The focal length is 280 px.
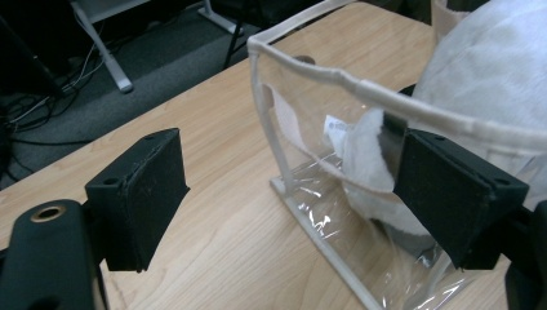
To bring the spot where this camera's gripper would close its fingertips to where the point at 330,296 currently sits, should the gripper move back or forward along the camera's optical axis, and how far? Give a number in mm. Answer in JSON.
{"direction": "forward", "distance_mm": 153}

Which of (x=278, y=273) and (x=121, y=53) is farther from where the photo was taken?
(x=121, y=53)

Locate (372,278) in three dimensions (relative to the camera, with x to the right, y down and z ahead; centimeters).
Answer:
(9.4, 11.7, 26.5)

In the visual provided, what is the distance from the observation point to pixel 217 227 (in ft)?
1.031

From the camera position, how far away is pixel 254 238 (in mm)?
303

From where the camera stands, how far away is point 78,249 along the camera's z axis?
0.180ft

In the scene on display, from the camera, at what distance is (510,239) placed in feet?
0.215

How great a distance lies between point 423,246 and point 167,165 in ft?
0.913

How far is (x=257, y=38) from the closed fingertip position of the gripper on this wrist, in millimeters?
161

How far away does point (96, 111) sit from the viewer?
148.9 centimetres

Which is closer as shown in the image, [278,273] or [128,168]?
[128,168]

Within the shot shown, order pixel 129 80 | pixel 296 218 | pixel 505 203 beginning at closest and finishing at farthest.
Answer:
pixel 505 203
pixel 296 218
pixel 129 80

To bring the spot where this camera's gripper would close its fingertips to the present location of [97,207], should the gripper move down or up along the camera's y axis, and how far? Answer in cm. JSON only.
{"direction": "down", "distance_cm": 1.7}

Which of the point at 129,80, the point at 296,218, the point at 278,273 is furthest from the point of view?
the point at 129,80

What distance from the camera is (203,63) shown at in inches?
66.33

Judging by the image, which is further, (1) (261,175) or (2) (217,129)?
(2) (217,129)

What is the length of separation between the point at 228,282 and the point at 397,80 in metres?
0.384

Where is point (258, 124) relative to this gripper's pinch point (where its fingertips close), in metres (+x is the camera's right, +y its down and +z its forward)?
(-0.027, -0.040, 0.304)

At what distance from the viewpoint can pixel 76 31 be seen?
5.392 ft

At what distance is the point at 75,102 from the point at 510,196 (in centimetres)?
191.6

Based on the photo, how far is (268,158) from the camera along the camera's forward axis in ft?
1.216

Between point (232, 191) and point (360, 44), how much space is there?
37.2 centimetres

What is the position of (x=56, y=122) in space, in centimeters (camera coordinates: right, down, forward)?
(-114.5, -17.5, 146.1)

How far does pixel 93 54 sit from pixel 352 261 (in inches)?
82.00

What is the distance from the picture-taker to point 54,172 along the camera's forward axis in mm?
384

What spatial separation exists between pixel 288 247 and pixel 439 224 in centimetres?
23.0

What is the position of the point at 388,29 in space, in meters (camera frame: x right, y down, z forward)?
(0.225, -0.246, 0.542)
